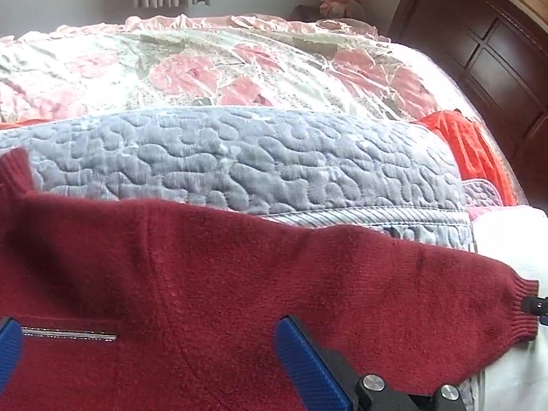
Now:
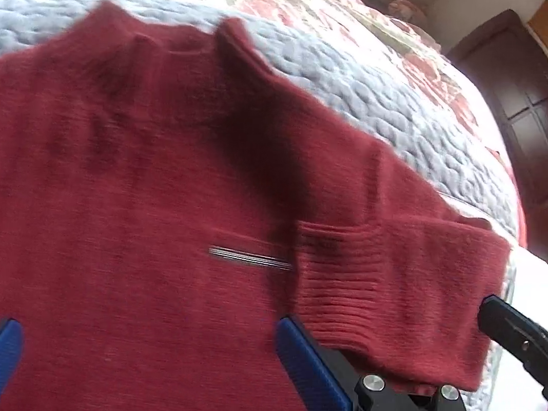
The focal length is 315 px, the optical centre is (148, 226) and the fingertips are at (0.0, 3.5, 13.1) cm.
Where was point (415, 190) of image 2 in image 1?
[217, 229]
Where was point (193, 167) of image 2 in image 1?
[0, 273]
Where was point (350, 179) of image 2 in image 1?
[107, 250]
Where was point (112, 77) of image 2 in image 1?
out of view
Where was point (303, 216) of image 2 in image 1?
[74, 293]
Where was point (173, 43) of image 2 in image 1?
out of view
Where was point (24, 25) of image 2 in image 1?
out of view
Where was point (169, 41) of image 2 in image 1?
out of view
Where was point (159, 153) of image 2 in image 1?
out of view
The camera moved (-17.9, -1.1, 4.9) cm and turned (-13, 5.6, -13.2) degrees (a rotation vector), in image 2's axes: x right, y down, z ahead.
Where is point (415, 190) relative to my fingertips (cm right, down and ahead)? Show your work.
Same point in image 1: (217, 229)
Lens distortion: too large to triangulate
Depth by eye ≈ 18.4 cm
Right of the camera ≈ 21.5 cm
Down from the camera ≈ -2.9 cm
Offset = (right, down, depth) − fingertips = (21.5, -2.9, 18.4) − (0.0, 3.5, 13.1) = (21.5, -6.4, 5.3) cm
Between the fingers? no
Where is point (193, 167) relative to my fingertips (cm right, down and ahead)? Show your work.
Same point in image 1: (0, 273)
Lens distortion: too large to triangulate
Depth by eye ≈ 19.0 cm
Right of the camera ≈ 2.8 cm
Down from the camera ≈ -3.7 cm
Offset = (right, down, depth) − fingertips = (2.8, -3.7, 19.0) − (0.0, 3.5, 13.1) = (2.8, -7.2, 5.9) cm
Between the fingers? no
